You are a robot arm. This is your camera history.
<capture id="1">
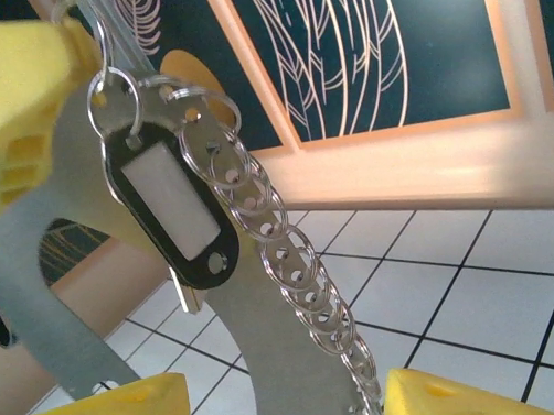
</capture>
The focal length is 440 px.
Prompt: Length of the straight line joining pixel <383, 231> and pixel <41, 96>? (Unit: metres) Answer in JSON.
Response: {"estimate_m": 0.526}

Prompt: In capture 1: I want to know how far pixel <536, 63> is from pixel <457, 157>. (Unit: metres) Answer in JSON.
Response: {"estimate_m": 0.139}

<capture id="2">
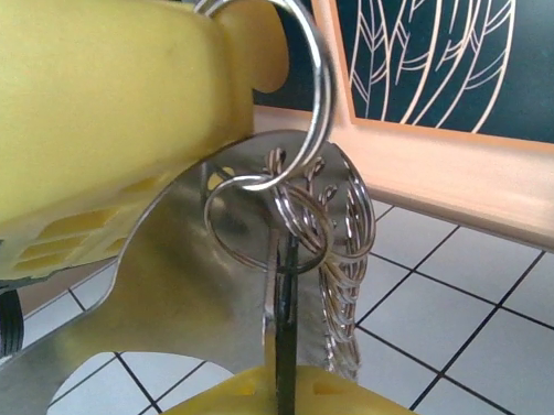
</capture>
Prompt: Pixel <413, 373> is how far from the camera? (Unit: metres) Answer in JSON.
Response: {"estimate_m": 0.386}

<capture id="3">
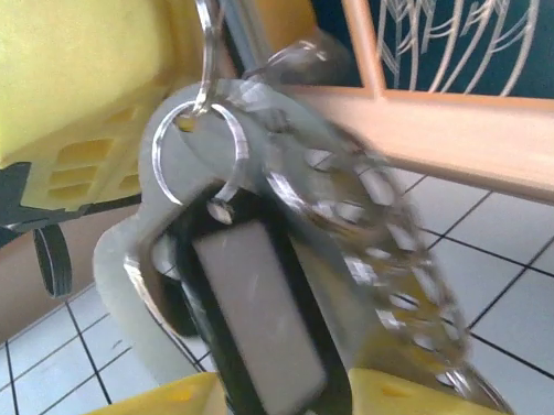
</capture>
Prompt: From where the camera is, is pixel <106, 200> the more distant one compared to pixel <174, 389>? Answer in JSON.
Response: {"estimate": true}

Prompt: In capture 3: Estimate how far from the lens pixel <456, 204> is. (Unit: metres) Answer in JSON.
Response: {"estimate_m": 0.546}

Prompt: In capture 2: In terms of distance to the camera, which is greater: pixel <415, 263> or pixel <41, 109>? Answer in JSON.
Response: {"estimate": "pixel <415, 263>"}

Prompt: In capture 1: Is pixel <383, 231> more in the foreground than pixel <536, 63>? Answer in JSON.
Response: {"estimate": false}

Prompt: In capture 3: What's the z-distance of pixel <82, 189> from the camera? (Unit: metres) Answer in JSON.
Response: {"estimate_m": 0.101}

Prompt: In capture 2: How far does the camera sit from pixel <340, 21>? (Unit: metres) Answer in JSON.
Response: {"estimate_m": 0.561}

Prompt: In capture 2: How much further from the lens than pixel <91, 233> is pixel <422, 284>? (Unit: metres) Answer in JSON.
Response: {"estimate_m": 0.405}

